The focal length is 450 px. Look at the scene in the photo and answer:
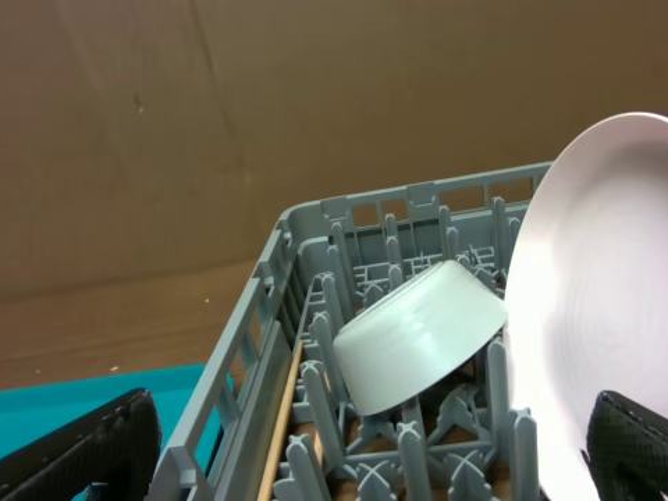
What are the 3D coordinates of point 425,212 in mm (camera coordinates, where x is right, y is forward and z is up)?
(99, 479, 41)

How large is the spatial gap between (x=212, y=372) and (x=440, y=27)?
45.0 cm

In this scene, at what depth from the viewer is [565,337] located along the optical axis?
0.827 ft

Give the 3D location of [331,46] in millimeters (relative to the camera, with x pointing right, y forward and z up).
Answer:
(-1, 523, 237)

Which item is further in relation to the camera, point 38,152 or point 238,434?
point 38,152

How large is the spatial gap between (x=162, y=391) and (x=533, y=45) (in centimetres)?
54.0

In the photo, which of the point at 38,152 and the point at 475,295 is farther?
the point at 38,152

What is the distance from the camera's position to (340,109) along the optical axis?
553mm

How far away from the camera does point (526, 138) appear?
55.3cm

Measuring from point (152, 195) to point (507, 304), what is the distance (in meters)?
0.495

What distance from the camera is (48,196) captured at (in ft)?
2.055

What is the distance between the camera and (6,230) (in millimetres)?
653

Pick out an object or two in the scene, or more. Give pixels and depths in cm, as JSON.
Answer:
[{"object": "chopsticks", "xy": [283, 416], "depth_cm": 32.4}, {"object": "plate", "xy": [640, 279], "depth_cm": 20.3}, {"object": "upturned bowl", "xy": [416, 334], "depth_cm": 23.5}]

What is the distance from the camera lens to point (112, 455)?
82 millimetres

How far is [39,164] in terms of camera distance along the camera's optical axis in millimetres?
607

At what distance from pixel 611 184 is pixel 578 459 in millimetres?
143

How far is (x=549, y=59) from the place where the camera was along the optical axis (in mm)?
512

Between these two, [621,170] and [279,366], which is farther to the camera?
[279,366]
